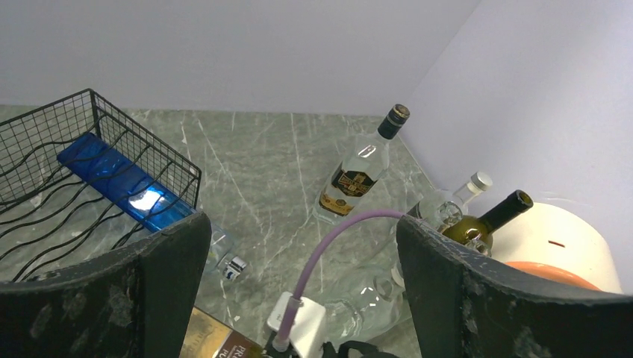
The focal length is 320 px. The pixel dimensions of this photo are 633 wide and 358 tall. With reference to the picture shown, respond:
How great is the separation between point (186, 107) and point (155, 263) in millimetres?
666

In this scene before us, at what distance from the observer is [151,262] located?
0.311ft

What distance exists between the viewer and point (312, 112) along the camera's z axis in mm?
859

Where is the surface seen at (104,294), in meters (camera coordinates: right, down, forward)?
(-0.049, 0.026, 0.073)

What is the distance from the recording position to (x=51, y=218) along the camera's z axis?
0.459 m

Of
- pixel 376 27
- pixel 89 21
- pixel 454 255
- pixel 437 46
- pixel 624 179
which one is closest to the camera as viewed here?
pixel 454 255

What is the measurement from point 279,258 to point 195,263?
0.447m

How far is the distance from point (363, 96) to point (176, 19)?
507 millimetres

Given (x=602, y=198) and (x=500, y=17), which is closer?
(x=602, y=198)

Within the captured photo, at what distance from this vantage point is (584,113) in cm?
62.1

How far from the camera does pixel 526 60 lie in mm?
699

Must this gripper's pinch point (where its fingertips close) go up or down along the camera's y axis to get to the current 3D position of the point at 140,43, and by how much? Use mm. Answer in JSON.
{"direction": "up", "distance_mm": 257}

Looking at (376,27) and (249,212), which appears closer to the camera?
(249,212)

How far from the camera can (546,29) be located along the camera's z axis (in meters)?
0.663

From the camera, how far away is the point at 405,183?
834 mm

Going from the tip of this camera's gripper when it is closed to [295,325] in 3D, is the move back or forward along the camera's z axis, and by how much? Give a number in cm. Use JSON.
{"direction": "forward", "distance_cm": 12.4}

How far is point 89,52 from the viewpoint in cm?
53.5

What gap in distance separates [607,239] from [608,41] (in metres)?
0.369

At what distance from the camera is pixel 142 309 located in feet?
0.294

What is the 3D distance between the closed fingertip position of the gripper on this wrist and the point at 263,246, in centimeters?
43.5

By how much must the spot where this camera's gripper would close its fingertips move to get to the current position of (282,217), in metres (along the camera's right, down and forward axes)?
(-0.057, 0.052, 0.471)

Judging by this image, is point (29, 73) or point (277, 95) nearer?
point (29, 73)

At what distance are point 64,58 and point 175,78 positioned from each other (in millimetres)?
175

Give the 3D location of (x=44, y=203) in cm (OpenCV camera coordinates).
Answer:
(-39.8, 3.3, 46.8)

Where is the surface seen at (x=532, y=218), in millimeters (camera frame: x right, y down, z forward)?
(365, 62, 538)

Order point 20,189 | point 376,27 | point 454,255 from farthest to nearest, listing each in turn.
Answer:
point 376,27
point 20,189
point 454,255

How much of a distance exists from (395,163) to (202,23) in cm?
56.8
